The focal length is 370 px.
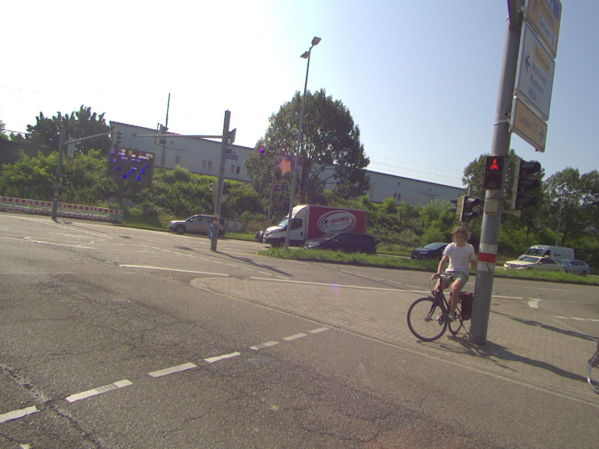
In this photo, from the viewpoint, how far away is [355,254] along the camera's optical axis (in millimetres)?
18992

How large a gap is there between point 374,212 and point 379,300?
38.9 m

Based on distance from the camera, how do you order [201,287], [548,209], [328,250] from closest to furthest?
[201,287]
[328,250]
[548,209]

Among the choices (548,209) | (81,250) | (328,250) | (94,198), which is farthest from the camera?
(548,209)

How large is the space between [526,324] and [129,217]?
2971 cm

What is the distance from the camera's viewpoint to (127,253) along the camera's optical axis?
12.1 metres

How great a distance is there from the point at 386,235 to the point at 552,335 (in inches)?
1380

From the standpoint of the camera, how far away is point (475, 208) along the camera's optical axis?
11.1m

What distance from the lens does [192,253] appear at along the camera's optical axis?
1500cm

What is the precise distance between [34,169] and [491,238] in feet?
154

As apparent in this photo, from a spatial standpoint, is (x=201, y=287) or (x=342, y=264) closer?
(x=201, y=287)

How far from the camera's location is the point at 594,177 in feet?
147

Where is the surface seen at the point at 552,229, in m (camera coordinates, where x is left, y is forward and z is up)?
(-31.63, 46.62, -0.63)

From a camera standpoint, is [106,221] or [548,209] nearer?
[106,221]

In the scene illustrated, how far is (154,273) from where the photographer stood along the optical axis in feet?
29.8

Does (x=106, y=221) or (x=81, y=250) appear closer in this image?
(x=81, y=250)

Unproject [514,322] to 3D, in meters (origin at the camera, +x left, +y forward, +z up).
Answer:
(-5.32, 9.15, -2.34)

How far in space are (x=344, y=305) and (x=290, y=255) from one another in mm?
9630

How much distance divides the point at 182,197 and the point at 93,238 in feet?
73.0

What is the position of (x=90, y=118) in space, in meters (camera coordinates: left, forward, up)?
(30.61, 54.14, 14.90)

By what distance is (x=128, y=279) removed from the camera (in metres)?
7.89

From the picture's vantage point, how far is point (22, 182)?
31.6 metres

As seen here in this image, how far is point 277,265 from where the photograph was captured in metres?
14.7
